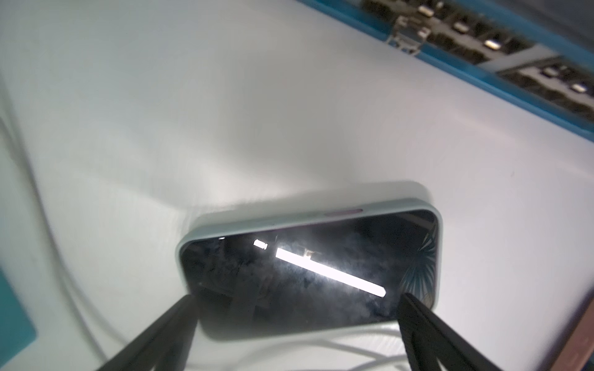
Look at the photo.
Find the depth of the surface at 297,257. No need to be exact. Tell me briefly.

120 mm from the camera.

Which of the two, the surface at 261,338 or the surface at 176,46, is further from the camera? Tell me briefly.

The surface at 261,338, I'd say.

distance the surface at 222,152 and the surface at 242,54
No need to be exact. Tell me briefly.

Somewhere around 47 mm.

How far is the surface at 222,152 from me, looking through this camera? No need to be exact. Tell me briefly.

Close to 114 mm.

